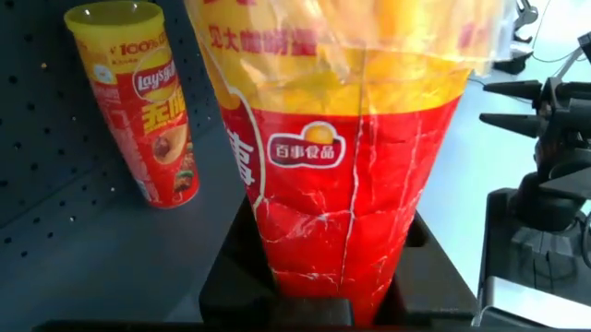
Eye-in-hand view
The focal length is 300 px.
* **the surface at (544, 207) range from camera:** 47.2 cm.
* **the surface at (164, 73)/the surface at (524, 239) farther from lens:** The surface at (524, 239).
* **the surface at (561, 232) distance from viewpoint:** 49.0 cm.
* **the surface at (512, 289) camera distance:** 43.6 cm.
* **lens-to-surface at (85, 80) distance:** 27.6 cm.
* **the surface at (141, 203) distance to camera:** 34.8 cm.
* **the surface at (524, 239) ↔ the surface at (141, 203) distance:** 58.4 cm.
